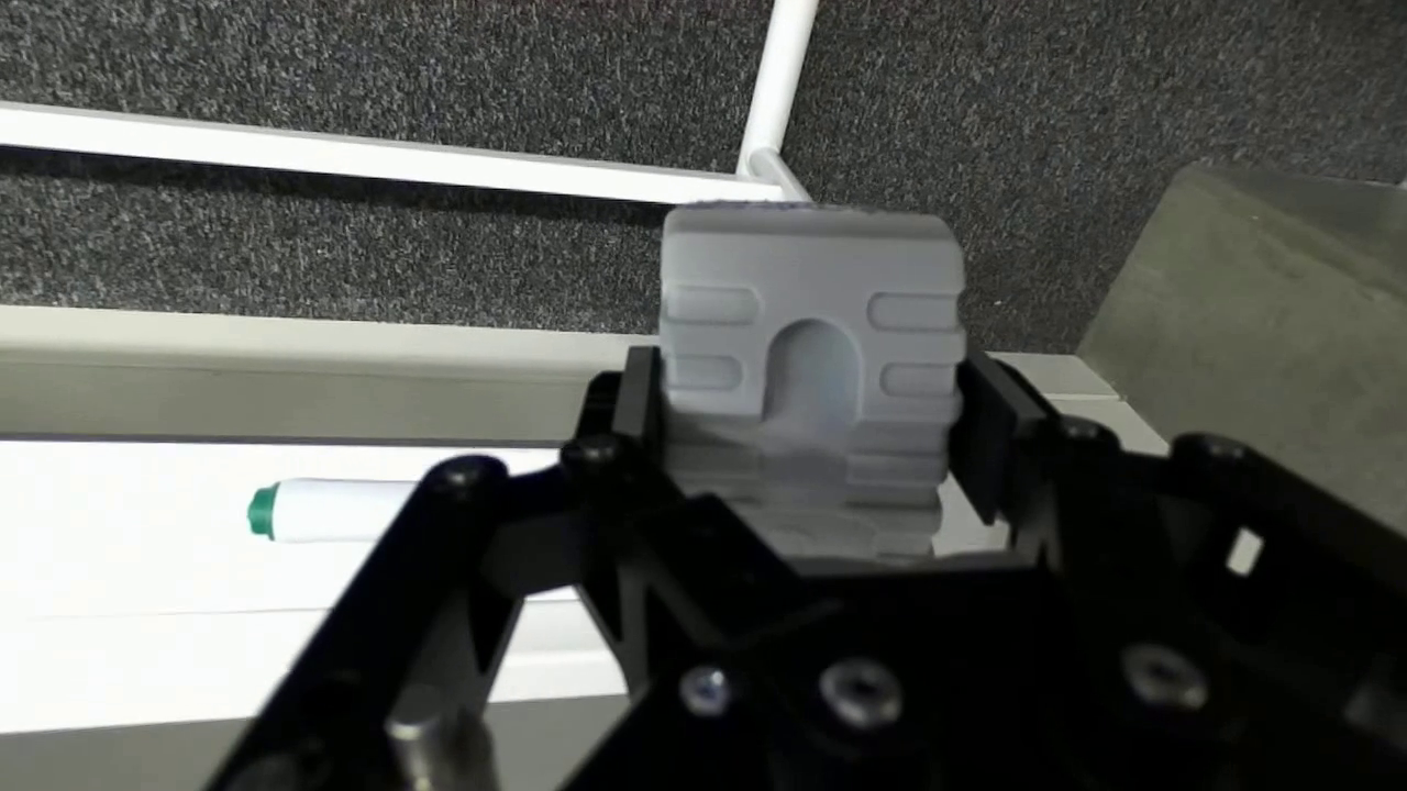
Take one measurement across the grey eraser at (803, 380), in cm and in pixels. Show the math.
Real size ≈ 6.0 cm
Edges: (664, 377), (955, 384)
Apparent size = sqrt((955 - 664)^2 + (384 - 377)^2) = 291 px
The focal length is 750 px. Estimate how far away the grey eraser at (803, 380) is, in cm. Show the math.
Distance = focal length * real size / apparent size = 750 * 6.0 / 291 = 15.5 cm
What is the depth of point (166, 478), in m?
0.20
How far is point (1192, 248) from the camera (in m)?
0.96
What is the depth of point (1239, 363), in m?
0.90
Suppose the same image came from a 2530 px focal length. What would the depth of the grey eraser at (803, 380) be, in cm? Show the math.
Distance = focal length * real size / apparent size = 2530 * 6.0 / 291 = 52.2 cm
